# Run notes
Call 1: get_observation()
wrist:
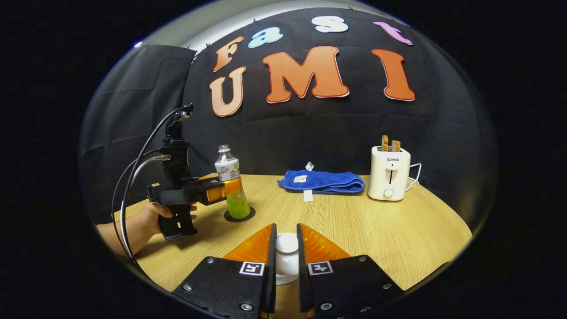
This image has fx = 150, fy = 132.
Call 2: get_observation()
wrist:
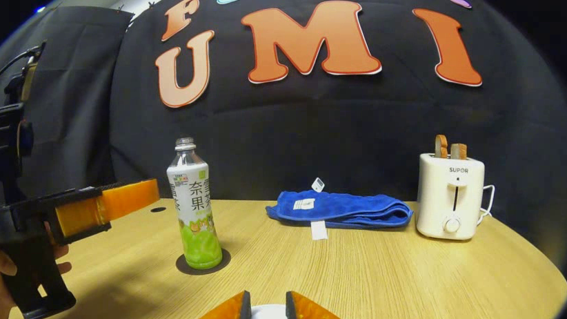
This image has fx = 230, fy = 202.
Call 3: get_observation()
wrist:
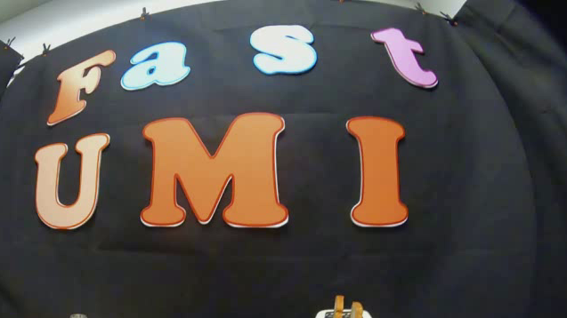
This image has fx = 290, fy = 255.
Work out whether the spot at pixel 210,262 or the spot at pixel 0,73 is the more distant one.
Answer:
spot at pixel 0,73
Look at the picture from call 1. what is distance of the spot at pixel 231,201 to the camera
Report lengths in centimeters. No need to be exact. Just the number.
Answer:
33
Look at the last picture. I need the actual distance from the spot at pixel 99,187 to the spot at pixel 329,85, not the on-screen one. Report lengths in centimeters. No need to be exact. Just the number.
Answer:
72
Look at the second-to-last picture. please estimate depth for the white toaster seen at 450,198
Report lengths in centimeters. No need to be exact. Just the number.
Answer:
29
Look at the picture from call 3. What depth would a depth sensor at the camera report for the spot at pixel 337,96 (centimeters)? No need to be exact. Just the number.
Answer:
77
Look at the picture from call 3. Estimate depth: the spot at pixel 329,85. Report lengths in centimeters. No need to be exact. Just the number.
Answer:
79
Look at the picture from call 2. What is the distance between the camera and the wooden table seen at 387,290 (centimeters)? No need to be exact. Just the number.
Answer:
20
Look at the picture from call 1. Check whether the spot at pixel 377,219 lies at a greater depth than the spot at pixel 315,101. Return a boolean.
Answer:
false
